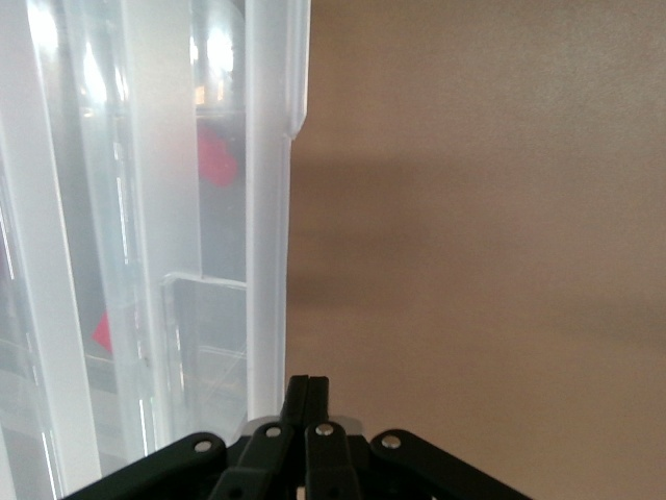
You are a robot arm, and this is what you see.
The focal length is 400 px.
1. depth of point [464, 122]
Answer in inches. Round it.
10in.
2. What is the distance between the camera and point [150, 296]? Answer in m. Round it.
0.24m.
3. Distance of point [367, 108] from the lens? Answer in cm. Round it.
27cm.
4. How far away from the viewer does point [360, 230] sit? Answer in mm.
301mm.
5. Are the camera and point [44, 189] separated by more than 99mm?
Yes.
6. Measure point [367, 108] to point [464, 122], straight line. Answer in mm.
65mm.
